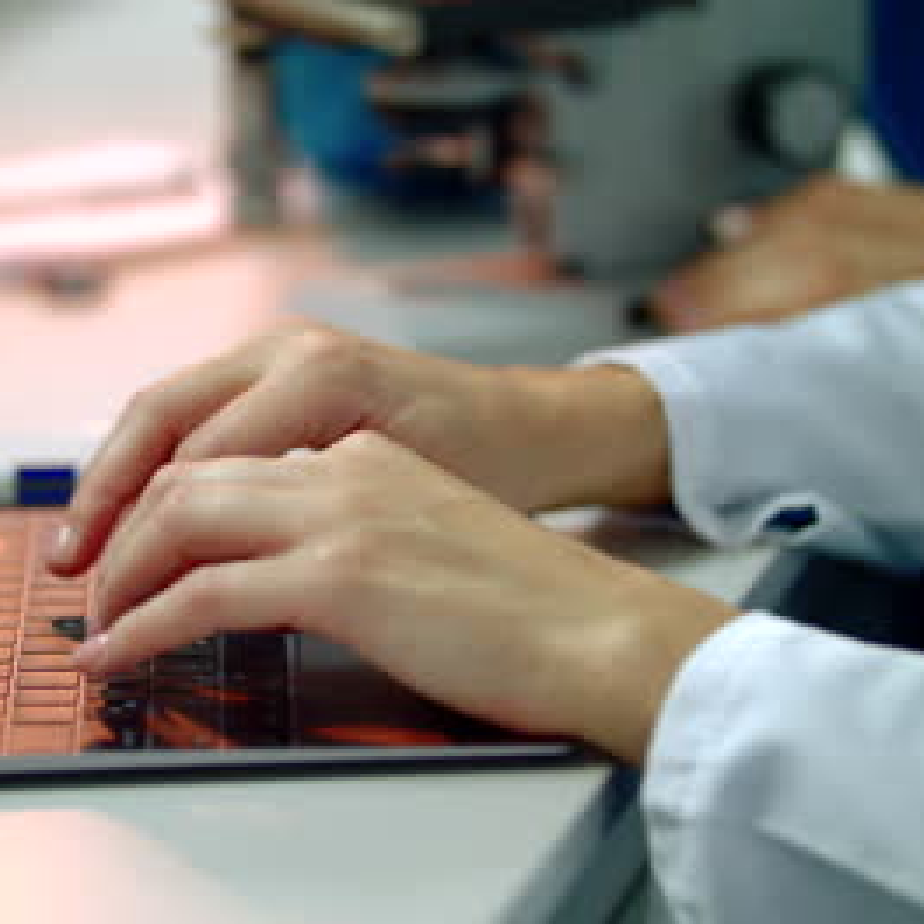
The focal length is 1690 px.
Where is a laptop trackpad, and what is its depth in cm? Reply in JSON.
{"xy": [372, 705], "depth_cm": 45.1}
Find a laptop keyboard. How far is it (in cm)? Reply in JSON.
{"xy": [36, 673], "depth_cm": 46.1}
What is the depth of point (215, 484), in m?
0.46
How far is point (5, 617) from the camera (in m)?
0.49
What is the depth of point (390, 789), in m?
0.43
